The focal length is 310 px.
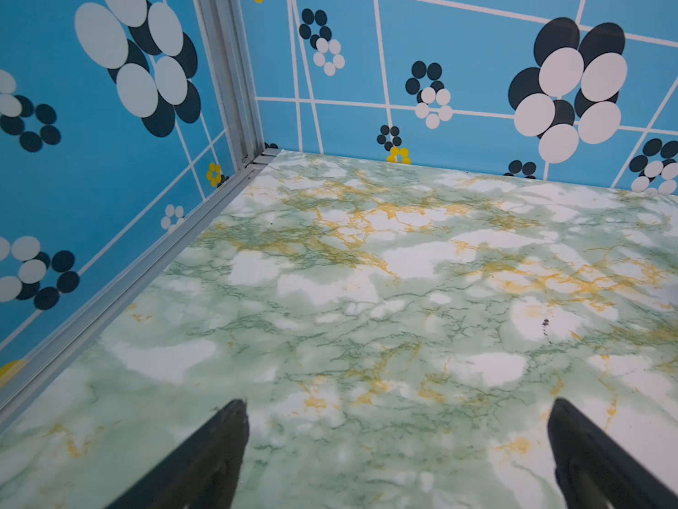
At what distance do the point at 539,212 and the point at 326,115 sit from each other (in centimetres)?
32.6

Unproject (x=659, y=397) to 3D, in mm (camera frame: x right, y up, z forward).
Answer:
(215, -91, 176)

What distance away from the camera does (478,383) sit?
198mm

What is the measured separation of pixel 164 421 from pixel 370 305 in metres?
0.145

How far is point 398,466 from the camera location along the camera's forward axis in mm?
172

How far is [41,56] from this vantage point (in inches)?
10.44

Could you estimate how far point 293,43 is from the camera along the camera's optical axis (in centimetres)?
41.7

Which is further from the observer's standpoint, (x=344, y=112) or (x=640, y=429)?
(x=344, y=112)

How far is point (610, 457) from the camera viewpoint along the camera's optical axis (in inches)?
2.40

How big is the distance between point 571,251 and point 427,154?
25.0 cm

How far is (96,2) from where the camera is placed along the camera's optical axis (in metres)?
0.290

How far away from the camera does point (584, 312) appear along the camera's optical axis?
9.01 inches

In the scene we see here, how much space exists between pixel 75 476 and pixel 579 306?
345 millimetres

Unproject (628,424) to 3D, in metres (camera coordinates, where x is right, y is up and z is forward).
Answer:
(0.181, -0.100, 0.167)

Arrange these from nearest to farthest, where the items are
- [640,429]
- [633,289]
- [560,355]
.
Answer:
1. [640,429]
2. [560,355]
3. [633,289]

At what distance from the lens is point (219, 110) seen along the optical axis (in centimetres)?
45.2

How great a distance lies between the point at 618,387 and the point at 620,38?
39.7cm

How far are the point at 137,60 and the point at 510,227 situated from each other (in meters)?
0.415

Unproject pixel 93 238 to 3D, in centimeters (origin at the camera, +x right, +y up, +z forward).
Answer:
(-21.9, 1.5, 32.7)

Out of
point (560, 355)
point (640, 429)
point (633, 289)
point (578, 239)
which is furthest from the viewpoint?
point (578, 239)

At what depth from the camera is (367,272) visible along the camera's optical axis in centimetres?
28.0

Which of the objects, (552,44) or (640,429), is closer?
(640,429)

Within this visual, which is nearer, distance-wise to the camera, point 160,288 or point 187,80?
point 160,288
